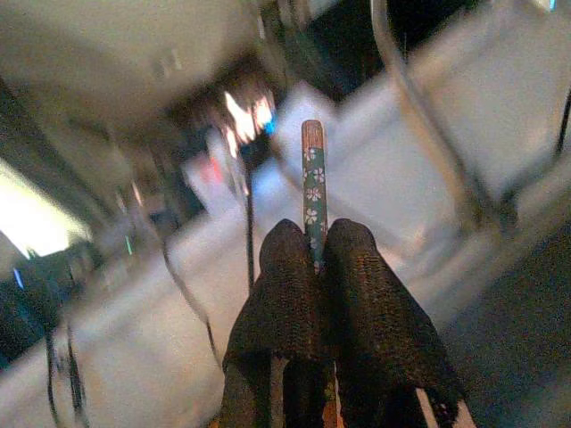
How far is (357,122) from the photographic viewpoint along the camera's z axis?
44.4 cm

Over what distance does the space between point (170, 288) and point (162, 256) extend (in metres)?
0.05

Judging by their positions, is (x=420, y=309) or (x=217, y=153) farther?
(x=217, y=153)

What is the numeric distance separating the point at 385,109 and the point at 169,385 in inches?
18.18

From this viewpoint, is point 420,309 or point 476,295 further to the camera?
point 476,295

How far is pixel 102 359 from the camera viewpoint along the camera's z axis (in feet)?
1.54

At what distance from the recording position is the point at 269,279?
7.1cm

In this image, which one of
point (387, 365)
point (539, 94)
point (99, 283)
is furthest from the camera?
point (539, 94)

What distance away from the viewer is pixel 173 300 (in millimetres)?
464

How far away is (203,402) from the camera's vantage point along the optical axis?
18.65 inches

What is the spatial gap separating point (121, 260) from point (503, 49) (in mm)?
550

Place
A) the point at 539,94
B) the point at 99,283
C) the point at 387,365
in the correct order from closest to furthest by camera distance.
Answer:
the point at 387,365 → the point at 99,283 → the point at 539,94

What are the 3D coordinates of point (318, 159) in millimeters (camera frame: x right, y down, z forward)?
(10, -18, 112)

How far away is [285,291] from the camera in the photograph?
6.7cm

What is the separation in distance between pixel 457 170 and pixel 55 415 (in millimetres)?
606

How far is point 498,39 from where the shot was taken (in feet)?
1.55

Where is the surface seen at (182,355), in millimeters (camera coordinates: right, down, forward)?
(-138, 183, 477)

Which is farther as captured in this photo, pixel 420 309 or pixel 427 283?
pixel 427 283

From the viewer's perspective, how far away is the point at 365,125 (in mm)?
458

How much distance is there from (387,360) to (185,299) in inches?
17.35

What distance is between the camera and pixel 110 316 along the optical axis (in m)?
0.45

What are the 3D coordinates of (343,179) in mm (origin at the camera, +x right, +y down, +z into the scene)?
(73, -48, 470)

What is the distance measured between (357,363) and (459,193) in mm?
485
